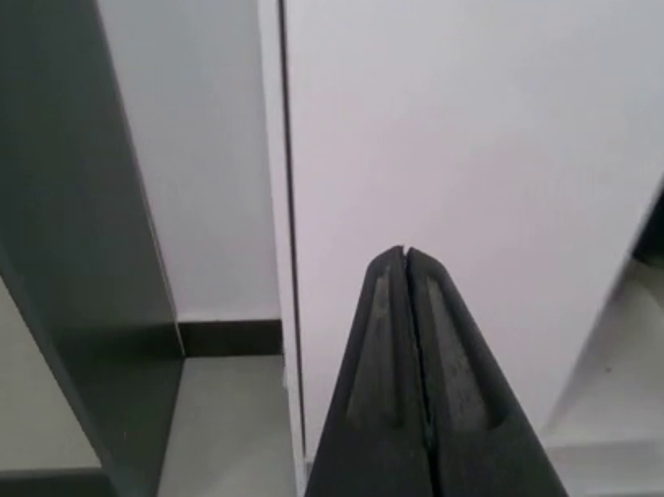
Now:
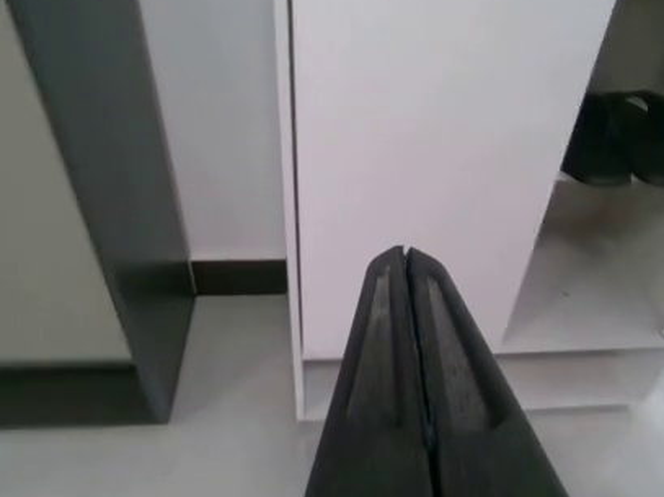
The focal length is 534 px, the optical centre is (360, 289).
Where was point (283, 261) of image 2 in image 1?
[278, 319]
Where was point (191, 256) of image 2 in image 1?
[178, 317]
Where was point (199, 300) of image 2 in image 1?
[188, 365]
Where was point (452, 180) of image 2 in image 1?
[492, 272]
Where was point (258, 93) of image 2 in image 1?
[253, 142]
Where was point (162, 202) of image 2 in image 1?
[142, 268]
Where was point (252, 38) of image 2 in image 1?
[245, 80]
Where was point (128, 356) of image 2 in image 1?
[99, 462]
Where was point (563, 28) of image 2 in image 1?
[646, 96]
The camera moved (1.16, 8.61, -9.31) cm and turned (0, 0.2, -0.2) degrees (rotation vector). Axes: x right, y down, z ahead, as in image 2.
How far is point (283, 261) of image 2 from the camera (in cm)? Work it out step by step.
Match in image 1: (278, 319)
Lens distortion: small
Without the rotation = (278, 319) rotated by (0, -0.2, 0.2) degrees = (276, 319)
Parallax in y = 319 − 261 = 58 px
Pixels from centre = 319 − 289 = 30 px
Depth = (focal length × move down − pixels from centre × move ahead) / parallax = (534 × 8.61 − 30 × (-9.31)) / 58 = (4597.74 − (-279.3)) / 58 = 4877.04 / 58 = 84.1 cm
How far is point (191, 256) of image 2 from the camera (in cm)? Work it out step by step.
Match in image 1: (178, 317)
Lens distortion: small
Without the rotation = (178, 317) rotated by (0, -0.2, 0.2) degrees = (176, 316)
Parallax in y = 316 − 256 = 60 px
Pixels from centre = 316 − 289 = 27 px
Depth = (focal length × move down − pixels from centre × move ahead) / parallax = (534 × 8.61 − 27 × (-9.31)) / 60 = (4597.74 − (-251.37)) / 60 = 4849.11 / 60 = 80.8 cm
